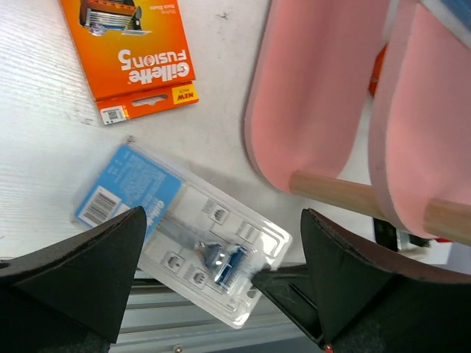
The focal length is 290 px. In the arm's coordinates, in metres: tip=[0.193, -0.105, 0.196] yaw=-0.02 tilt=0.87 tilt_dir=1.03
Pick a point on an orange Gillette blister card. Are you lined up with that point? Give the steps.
Orange Gillette blister card: pixel (131, 45)
Spot straight below the gripper: (162, 180)
Gap right in the image ≈ -0.013 m
Gap up in the image ≈ 0.119 m
Image right, in the arm's axes = (cos(yaw), sin(yaw)) = (cos(-0.02), sin(-0.02)) = (1.000, -0.020)
Image up, in the arm's axes = (-sin(yaw), cos(yaw)) = (0.020, 1.000)
Move = gap right × image right + gap up × image up = -0.013 × (1.000, -0.020) + 0.119 × (0.020, 1.000) = (-0.011, 0.119) m
Target = tip + move = (0.193, -0.105) + (-0.011, 0.119) = (0.182, 0.014) m
Distance to move = √((-0.011)² + 0.119²) = 0.120 m
Lined up (within 0.02 m)? 0.120 ≥ 0.02, so no
